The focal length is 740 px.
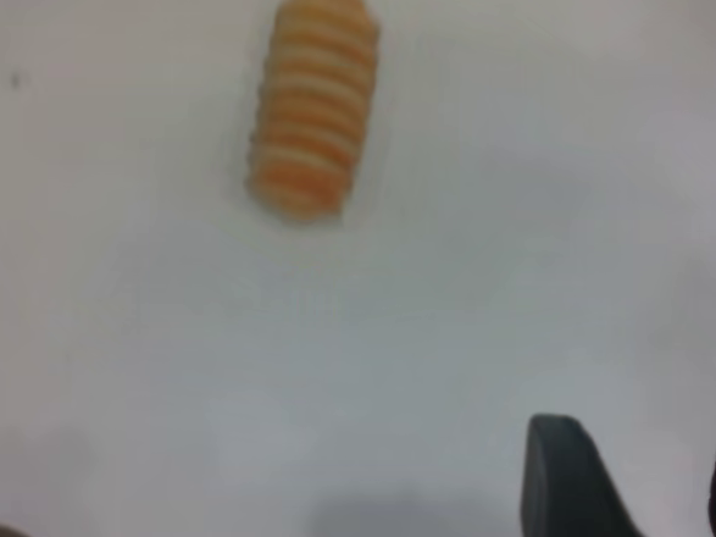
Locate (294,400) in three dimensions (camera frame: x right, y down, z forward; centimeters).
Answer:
(-3.3, 7.0, 38.9)

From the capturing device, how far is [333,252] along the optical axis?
1.371ft

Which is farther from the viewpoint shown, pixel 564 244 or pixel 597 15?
pixel 597 15

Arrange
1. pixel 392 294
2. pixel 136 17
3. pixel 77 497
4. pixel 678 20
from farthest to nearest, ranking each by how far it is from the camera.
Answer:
pixel 678 20, pixel 136 17, pixel 392 294, pixel 77 497

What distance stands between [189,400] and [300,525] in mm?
85

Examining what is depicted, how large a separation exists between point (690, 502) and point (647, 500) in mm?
24

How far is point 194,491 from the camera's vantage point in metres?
0.369

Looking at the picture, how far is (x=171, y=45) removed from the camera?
0.449 metres

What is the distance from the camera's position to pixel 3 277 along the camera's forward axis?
39.2cm

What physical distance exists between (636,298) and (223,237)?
0.780 feet

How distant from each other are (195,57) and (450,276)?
20.0cm

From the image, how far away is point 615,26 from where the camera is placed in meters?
0.490

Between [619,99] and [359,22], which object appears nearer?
[359,22]

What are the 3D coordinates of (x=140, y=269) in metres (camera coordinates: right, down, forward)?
(-0.117, 0.000, 0.402)

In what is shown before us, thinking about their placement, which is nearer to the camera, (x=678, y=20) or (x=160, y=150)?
(x=160, y=150)

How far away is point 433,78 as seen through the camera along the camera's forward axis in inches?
18.21

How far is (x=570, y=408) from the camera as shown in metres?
0.405

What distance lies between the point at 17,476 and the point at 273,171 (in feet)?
0.645

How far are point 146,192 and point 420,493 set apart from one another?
221 millimetres

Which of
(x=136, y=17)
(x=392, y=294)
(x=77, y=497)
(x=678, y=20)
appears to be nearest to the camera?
(x=77, y=497)

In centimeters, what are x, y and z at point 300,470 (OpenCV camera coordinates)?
(-2.9, 10.4, 37.8)

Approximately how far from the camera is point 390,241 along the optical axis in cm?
42.4

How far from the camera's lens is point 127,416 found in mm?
376
